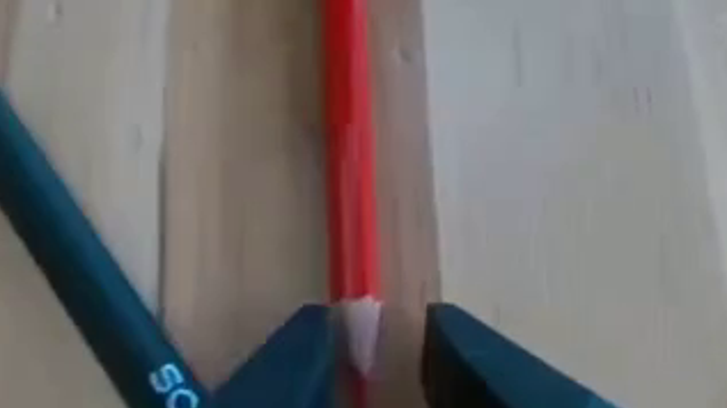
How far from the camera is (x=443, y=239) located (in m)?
0.11

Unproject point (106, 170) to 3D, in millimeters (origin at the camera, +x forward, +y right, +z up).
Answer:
(115, -41, 5)

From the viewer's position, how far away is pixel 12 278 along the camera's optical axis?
0.11m

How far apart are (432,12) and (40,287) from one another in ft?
0.25

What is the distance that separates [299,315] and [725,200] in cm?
6.9

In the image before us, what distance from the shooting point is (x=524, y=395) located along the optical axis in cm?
7.6

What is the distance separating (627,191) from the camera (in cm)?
11.8

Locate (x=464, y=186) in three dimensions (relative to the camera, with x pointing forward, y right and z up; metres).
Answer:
(0.117, 0.015, 0.003)

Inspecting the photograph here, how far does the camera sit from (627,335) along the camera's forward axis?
0.11m

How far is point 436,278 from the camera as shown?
11.2cm

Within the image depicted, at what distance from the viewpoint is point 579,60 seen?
0.12 meters

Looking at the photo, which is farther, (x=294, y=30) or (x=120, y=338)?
(x=294, y=30)

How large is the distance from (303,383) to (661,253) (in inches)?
2.53

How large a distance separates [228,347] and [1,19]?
68mm

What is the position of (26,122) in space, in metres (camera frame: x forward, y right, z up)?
(0.117, -0.055, 0.013)

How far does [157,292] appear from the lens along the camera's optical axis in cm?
11.0

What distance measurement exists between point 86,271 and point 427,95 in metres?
0.06

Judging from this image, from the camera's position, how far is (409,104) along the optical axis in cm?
12.0
